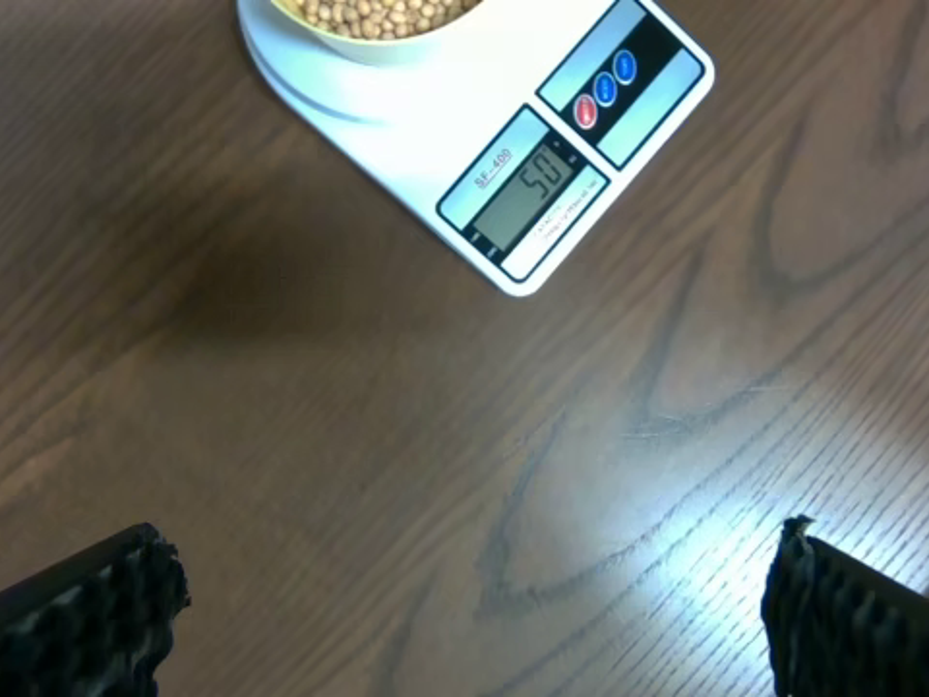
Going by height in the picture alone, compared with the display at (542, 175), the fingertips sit lower.
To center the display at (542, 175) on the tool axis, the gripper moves 3 cm right and 2 cm up.
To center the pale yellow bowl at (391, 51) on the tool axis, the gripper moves 3 cm left and 7 cm up.
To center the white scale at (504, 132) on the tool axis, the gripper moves 1 cm right and 3 cm up.
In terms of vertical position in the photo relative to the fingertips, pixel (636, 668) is further down.
